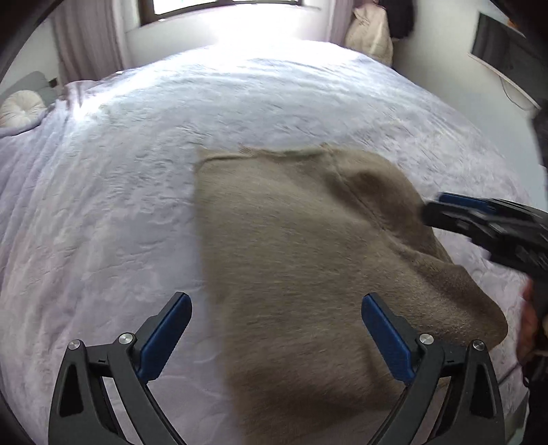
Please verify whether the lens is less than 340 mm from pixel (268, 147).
yep
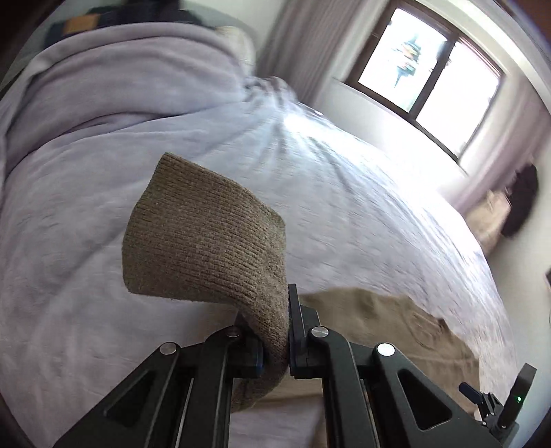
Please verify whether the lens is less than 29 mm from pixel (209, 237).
nope
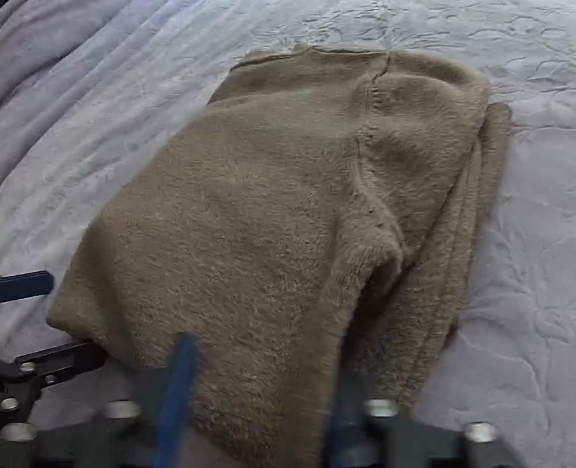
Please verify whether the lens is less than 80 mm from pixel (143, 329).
nope
